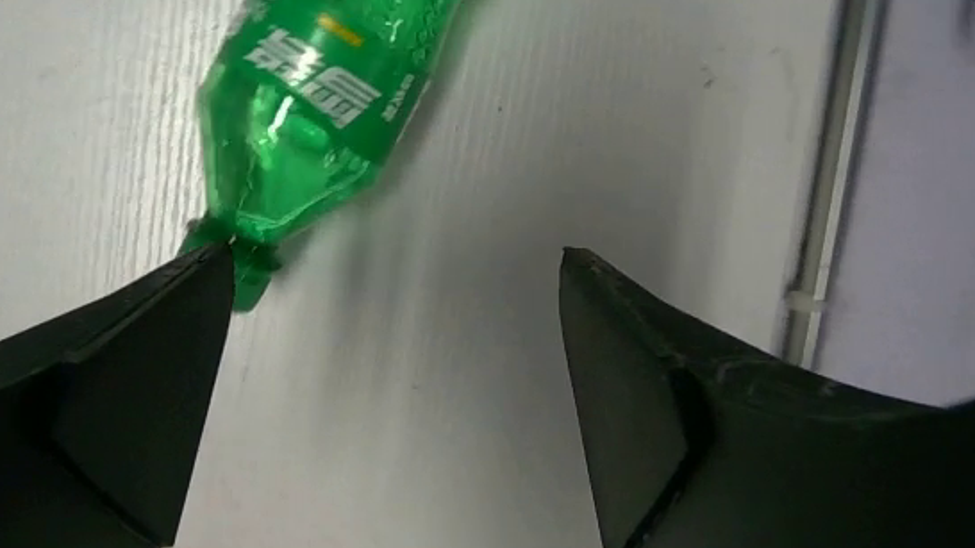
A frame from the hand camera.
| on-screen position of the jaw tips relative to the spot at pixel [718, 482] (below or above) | above |
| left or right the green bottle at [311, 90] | left |
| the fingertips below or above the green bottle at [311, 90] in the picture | below |
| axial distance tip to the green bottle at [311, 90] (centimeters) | 6.3 |
